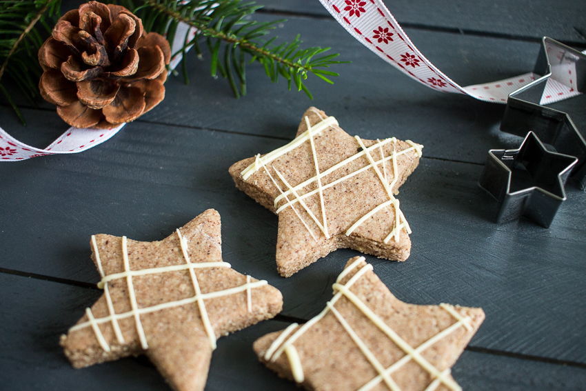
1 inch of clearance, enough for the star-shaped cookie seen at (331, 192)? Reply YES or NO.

NO

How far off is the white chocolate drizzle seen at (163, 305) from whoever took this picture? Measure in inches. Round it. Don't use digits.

eight inches

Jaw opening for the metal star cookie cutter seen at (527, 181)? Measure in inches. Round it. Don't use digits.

one inch

